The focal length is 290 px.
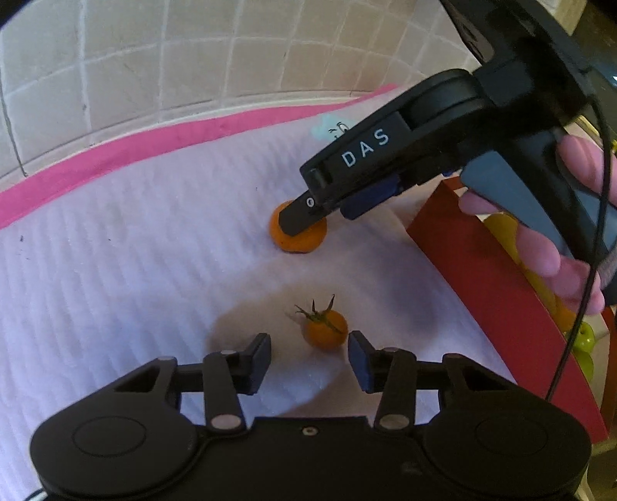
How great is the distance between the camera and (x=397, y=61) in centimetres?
36.9

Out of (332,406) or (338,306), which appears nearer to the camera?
(332,406)

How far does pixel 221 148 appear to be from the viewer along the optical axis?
0.810ft

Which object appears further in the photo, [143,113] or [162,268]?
[143,113]

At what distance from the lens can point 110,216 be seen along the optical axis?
6.94 inches

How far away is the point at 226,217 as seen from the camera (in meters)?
0.210

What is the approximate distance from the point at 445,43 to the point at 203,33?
1.128 feet

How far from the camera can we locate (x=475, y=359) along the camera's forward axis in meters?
0.204

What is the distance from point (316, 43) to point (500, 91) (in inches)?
11.75

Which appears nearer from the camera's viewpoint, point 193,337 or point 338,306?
point 193,337

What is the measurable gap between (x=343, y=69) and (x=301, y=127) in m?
0.143

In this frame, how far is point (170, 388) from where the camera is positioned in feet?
0.247

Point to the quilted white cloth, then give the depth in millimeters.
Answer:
[135, 269], 165 millimeters

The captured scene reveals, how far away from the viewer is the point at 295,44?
0.258 m

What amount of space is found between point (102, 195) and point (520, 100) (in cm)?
26.7

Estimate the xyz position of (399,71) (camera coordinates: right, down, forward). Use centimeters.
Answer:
(14.8, -32.9, 37.8)

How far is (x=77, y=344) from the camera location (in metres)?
0.126

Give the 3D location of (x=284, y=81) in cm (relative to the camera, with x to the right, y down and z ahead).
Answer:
(-3.2, -23.2, 29.9)
